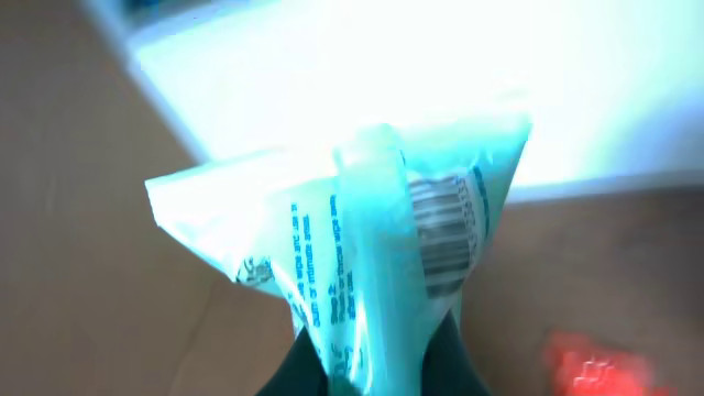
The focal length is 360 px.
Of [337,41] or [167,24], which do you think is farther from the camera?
[167,24]

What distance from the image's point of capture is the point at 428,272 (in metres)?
0.066

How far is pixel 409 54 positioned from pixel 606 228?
1.100 ft

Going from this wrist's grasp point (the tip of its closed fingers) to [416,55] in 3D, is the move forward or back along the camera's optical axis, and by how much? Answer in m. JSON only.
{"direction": "forward", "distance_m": 0.336}

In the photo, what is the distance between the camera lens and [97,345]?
1.451ft

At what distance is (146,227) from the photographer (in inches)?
20.32

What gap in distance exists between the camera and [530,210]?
51.2 cm

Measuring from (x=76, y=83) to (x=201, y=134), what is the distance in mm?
175

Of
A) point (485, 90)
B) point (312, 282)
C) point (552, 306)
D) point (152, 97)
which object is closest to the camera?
point (312, 282)

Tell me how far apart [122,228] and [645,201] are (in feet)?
2.299

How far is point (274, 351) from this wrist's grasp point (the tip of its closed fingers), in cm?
44.0

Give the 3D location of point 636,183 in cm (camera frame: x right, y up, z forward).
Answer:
(39.0, 2.1, 48.9)

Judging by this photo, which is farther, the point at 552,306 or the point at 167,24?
the point at 167,24

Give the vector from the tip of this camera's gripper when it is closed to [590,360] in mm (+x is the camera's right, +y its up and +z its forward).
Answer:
(228, -122, 245)

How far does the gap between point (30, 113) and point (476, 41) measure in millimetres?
517

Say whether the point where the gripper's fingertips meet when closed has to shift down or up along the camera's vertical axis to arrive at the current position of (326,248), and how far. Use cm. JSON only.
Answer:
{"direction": "up", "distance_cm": 2.5}

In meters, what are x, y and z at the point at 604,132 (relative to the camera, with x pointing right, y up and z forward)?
(0.324, 0.085, 0.459)

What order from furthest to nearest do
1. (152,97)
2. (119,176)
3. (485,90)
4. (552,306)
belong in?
1. (152,97)
2. (119,176)
3. (485,90)
4. (552,306)

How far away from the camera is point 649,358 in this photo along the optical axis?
1.141 ft

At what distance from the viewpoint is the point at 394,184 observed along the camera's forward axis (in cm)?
6.8

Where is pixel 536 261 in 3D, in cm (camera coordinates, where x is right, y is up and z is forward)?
(23.3, -8.1, 45.5)

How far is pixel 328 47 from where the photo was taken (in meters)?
0.443

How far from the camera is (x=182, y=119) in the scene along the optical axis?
570 millimetres

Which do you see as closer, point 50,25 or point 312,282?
point 312,282

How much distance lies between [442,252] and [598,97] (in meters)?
0.476

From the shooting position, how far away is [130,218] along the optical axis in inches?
19.51

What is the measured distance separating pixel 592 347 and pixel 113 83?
2.208ft
